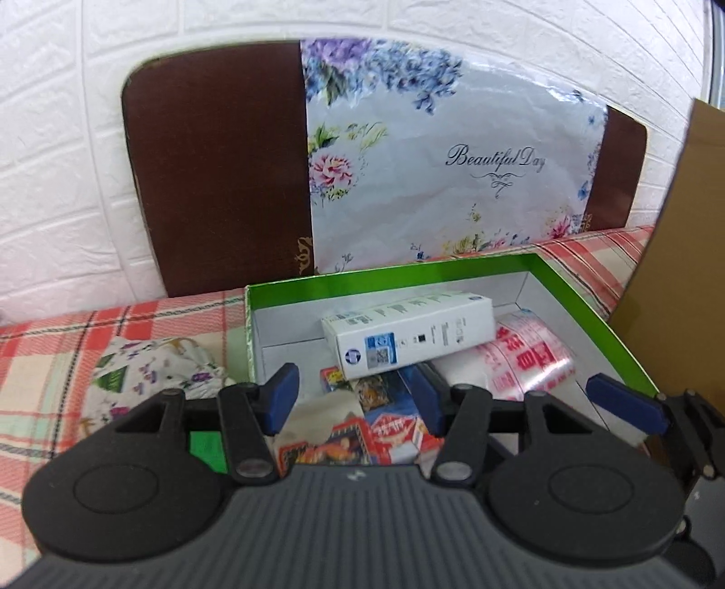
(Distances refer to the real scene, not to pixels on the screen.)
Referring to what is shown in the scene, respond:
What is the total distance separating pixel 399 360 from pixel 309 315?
0.283 ft

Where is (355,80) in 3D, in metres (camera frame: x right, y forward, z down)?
(0.002, 0.259, -0.187)

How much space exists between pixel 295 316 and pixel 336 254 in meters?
0.124

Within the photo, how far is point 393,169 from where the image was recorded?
325 mm

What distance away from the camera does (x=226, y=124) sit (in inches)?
9.88

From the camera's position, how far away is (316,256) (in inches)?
14.18

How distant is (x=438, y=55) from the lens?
0.265m

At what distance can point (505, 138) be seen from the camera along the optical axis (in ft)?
1.120

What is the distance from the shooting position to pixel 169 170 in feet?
0.845

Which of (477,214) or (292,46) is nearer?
(292,46)

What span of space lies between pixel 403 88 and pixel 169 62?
213 mm

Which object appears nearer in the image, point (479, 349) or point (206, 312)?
point (479, 349)

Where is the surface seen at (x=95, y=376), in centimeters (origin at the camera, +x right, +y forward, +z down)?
(-19.5, 19.4, 6.5)

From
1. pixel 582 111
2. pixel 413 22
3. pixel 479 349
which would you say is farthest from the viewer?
pixel 582 111

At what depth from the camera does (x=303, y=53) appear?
0.770 feet

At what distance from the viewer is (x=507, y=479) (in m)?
0.053

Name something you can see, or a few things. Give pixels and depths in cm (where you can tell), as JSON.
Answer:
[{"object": "clear red-printed packet", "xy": [526, 363]}, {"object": "green-rimmed box", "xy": [389, 274], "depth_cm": 26.1}]

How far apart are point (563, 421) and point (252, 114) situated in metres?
0.296
